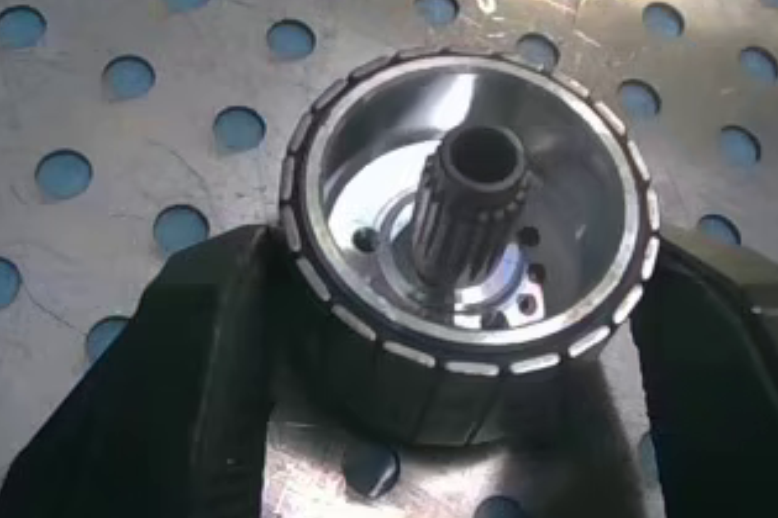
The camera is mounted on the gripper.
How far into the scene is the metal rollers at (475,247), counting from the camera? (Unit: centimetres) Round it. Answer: around 9 cm
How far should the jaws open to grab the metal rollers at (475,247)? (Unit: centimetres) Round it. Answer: around 1 cm
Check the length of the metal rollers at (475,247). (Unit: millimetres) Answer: around 19 mm
